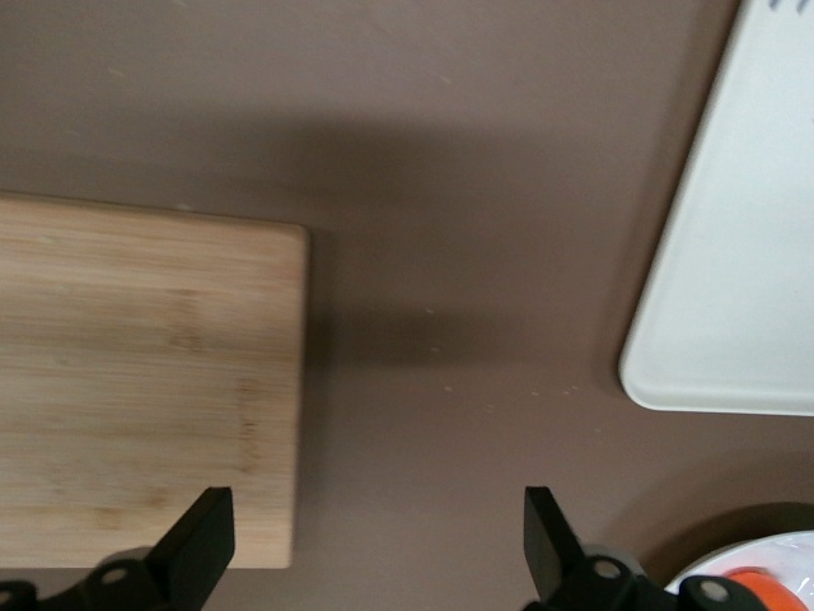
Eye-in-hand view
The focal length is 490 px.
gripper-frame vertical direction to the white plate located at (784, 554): down
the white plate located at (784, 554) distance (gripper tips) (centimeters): 41.1
